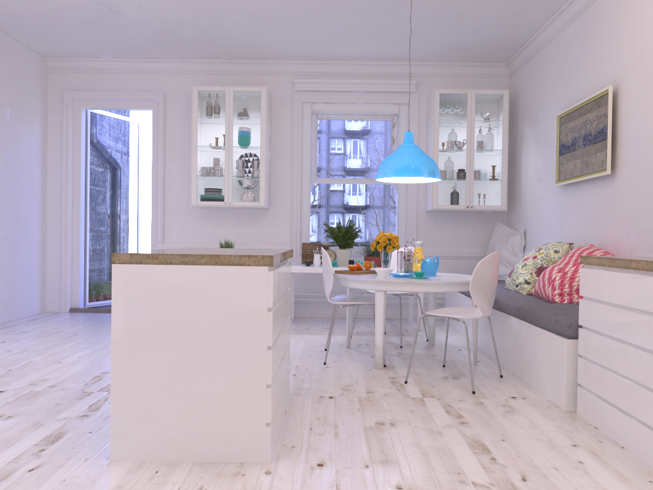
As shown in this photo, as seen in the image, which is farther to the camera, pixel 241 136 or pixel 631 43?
pixel 241 136

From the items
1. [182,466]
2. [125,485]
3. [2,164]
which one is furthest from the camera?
[2,164]

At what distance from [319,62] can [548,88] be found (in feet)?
8.26

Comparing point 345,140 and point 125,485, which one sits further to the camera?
point 345,140

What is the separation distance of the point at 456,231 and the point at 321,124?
6.60 ft

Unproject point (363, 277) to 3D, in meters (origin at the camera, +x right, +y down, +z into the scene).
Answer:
(0.27, 0.24, 4.16)

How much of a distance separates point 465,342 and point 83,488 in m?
3.68

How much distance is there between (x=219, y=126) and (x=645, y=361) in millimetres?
4863

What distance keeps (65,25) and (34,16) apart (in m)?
0.28

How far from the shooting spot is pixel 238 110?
6.14 meters

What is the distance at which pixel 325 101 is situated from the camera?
21.4ft

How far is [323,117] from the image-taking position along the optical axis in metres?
6.67

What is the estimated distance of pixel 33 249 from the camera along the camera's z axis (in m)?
6.30

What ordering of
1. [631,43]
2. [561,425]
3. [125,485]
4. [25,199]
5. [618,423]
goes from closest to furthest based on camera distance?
[125,485], [618,423], [561,425], [631,43], [25,199]

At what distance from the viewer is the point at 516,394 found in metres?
3.37

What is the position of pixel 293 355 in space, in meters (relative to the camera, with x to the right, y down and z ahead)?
(-0.26, 0.85, 4.39)

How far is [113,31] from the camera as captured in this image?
562 cm

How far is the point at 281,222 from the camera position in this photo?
6.55 metres

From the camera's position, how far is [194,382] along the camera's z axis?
2.29 m

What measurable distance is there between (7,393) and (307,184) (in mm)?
4028

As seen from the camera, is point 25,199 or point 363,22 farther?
point 25,199

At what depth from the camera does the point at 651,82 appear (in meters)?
3.60

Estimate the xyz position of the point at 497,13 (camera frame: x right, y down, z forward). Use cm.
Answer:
(152, -206, 504)
